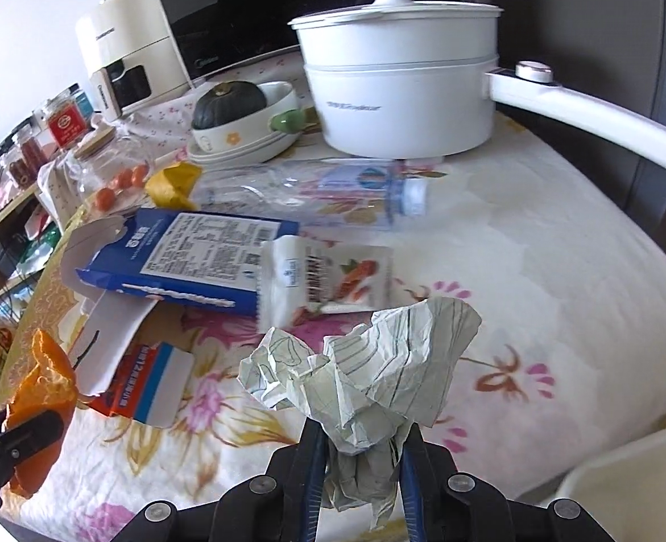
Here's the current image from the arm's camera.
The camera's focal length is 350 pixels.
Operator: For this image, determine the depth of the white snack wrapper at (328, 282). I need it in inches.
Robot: 9.5 inches
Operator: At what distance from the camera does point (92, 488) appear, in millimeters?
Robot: 180 millimeters
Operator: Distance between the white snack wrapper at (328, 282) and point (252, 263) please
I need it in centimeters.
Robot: 5.8 centimeters
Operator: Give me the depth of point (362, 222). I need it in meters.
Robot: 0.301 meters
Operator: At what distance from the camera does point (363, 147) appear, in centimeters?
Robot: 36.5 centimeters
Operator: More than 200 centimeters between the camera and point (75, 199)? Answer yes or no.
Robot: no
